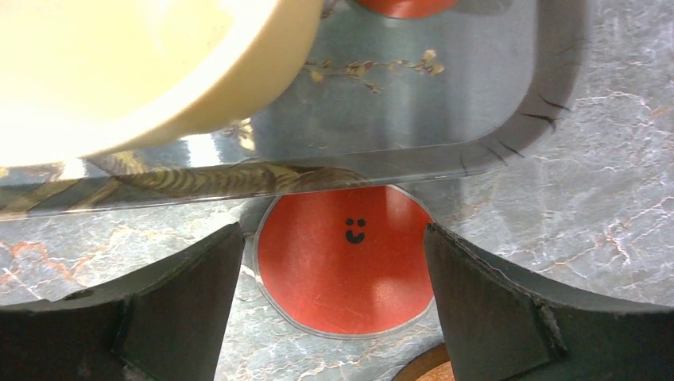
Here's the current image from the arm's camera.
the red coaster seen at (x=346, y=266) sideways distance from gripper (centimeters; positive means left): -0.6
